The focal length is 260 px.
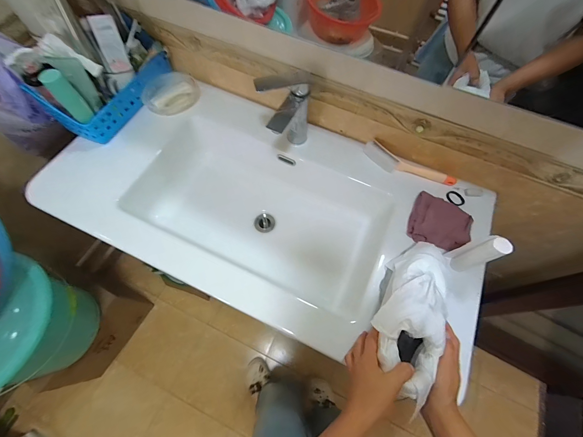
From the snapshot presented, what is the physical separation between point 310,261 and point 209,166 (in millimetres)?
383

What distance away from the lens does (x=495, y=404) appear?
1117 millimetres

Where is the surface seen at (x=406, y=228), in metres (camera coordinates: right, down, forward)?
(0.269, 0.024, 0.618)

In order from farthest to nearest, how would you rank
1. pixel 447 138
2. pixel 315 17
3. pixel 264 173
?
pixel 315 17, pixel 264 173, pixel 447 138

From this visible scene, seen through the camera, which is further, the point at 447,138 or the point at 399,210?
the point at 399,210

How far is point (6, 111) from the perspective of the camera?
1.779ft

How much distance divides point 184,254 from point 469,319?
0.59m

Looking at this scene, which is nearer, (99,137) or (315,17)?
(99,137)

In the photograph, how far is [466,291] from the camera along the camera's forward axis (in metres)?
0.54

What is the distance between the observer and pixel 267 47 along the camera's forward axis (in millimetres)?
590

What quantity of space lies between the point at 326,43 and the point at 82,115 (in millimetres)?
1226

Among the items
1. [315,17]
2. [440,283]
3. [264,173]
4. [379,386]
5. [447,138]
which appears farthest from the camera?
[315,17]

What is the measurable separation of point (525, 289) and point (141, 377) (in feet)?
4.91

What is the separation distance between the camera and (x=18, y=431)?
99.6cm

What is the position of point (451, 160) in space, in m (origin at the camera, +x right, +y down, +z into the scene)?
(0.376, -0.135, 0.621)

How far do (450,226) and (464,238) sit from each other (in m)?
0.04

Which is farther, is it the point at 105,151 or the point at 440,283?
the point at 105,151

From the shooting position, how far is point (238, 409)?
112.0 cm

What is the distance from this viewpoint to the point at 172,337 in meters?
1.26

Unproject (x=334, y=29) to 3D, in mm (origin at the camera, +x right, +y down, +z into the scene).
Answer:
(218, -964, 1346)

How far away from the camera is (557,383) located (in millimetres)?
1111

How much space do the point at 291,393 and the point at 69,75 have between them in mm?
1241

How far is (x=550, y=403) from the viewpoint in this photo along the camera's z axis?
1162 millimetres
